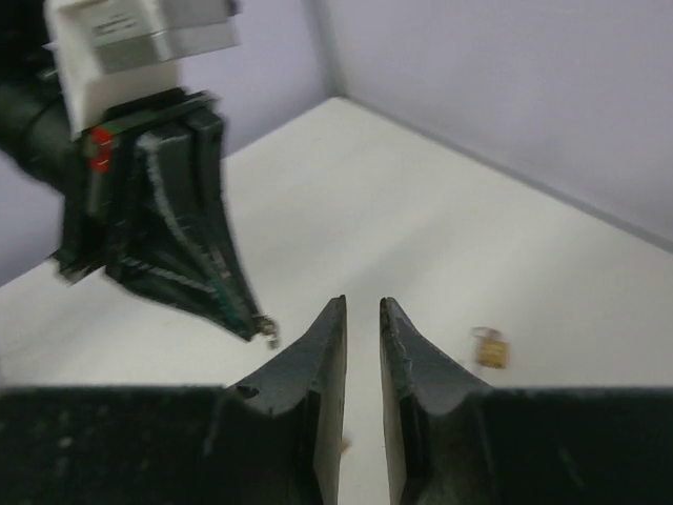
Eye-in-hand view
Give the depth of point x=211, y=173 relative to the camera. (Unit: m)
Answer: around 0.231 meters
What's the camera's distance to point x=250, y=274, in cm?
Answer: around 63.6 centimeters
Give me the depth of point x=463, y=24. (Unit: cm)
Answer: around 61.1 centimeters
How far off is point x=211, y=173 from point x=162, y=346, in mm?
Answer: around 416 millimeters
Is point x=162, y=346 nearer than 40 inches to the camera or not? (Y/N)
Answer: Y
